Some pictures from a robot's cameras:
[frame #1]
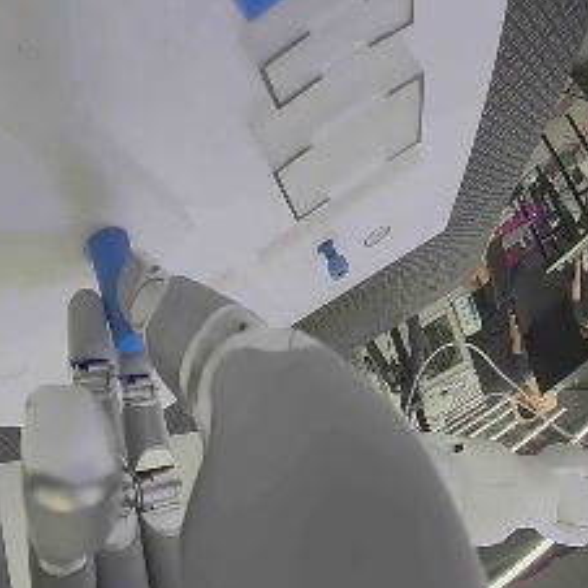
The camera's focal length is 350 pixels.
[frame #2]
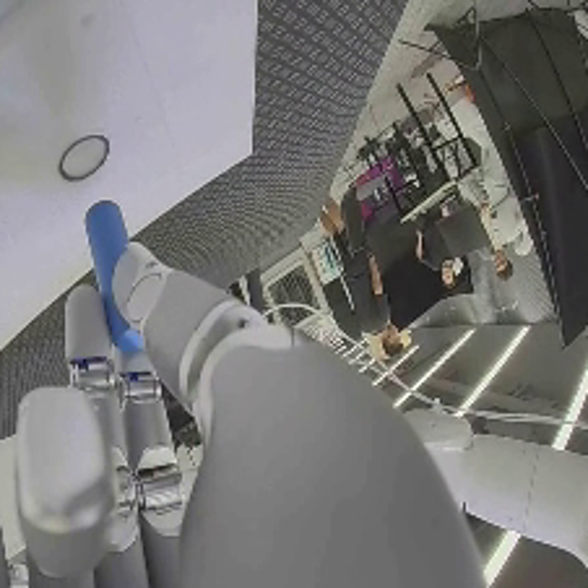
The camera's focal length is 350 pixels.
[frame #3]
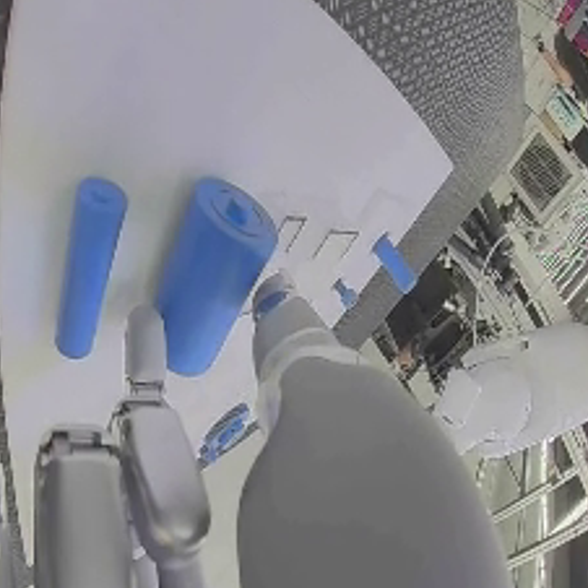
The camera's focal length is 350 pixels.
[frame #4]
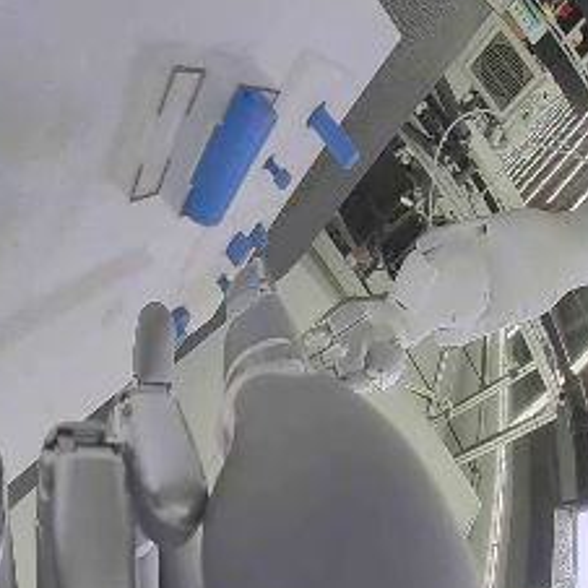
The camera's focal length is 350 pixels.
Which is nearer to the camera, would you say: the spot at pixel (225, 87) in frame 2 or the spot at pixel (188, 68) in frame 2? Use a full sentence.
In the depth comparison of the spot at pixel (225, 87) in frame 2 and the spot at pixel (188, 68) in frame 2, the closer one is the spot at pixel (188, 68) in frame 2.

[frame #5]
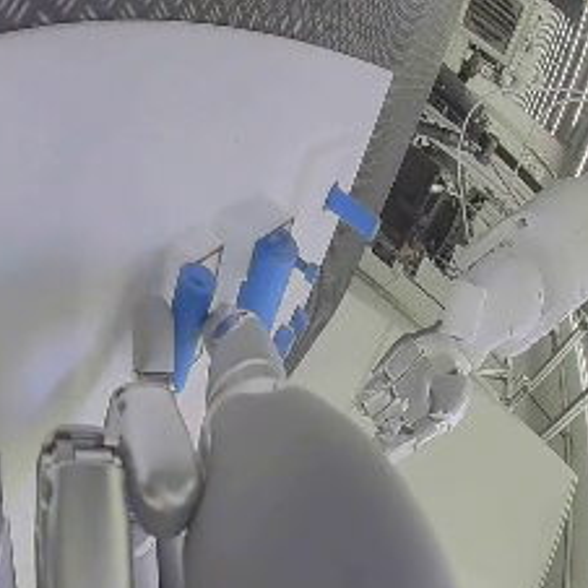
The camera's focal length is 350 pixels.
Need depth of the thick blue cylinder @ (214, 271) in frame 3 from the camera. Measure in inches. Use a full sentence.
The thick blue cylinder @ (214, 271) in frame 3 lies at roughly 4.6 inches from the camera.

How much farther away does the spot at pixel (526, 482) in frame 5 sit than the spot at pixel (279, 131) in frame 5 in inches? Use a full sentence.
Measured from the camera, the spot at pixel (526, 482) in frame 5 sits behind the spot at pixel (279, 131) in frame 5 by 35.4 inches.

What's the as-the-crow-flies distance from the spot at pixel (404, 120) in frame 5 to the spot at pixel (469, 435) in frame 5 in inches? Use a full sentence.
Taking depth into account, the spot at pixel (404, 120) in frame 5 and the spot at pixel (469, 435) in frame 5 are 36.6 inches apart.

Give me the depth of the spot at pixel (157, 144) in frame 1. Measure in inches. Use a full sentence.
The spot at pixel (157, 144) in frame 1 has a depth from the camera of 4.8 inches.

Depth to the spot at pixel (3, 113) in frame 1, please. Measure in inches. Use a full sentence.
Measured from the camera, the spot at pixel (3, 113) in frame 1 is 3.0 inches away.

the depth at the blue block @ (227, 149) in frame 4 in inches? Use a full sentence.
The estimated depth of the blue block @ (227, 149) in frame 4 from the camera is 6.6 inches.

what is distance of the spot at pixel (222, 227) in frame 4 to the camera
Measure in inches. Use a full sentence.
Along the camera's viewing axis, the spot at pixel (222, 227) in frame 4 is 11.5 inches out.

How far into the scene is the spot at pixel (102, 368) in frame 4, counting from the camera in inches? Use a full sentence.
Seen from the camera, the spot at pixel (102, 368) in frame 4 lies at a depth of 11.2 inches.

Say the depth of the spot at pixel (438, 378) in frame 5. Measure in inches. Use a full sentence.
Relative to the camera, the spot at pixel (438, 378) in frame 5 sits at a depth of 14.9 inches.

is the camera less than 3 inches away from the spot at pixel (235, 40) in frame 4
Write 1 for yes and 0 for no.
0

